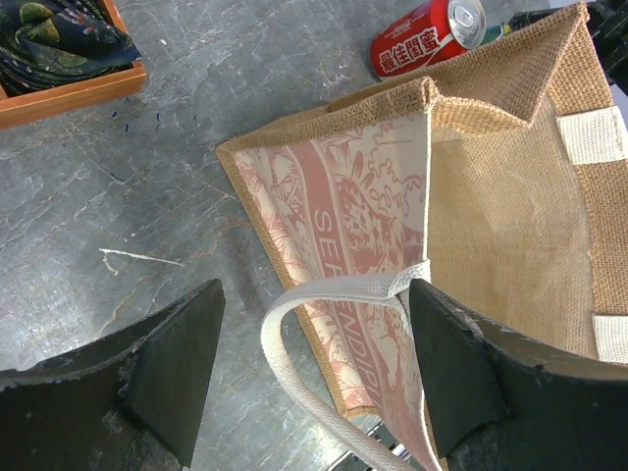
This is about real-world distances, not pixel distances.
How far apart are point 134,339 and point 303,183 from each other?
8.49 inches

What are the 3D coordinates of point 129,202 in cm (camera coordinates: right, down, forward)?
(-16.2, -2.7, 32.3)

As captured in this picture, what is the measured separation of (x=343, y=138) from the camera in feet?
0.722

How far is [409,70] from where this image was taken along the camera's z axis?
407 millimetres

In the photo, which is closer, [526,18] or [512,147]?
[512,147]

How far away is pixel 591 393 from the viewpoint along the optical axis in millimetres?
50

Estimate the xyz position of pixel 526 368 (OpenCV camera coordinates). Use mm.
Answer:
(36, 23, 67)

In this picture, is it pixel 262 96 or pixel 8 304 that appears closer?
pixel 8 304

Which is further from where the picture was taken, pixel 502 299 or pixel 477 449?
pixel 502 299

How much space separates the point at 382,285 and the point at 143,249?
24.2 cm

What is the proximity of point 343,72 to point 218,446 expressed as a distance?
0.414 metres

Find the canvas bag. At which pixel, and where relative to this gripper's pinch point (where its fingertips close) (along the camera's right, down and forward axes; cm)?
(353, 206), offset (2.4, -3.7, 9.5)

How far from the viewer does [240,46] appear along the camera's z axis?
36.6cm

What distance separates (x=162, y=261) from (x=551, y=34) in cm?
32.5

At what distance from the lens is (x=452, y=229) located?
1.231ft

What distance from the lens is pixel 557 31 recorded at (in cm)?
20.0

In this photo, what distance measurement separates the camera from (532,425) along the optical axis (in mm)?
64

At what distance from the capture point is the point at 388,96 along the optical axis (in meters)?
0.166
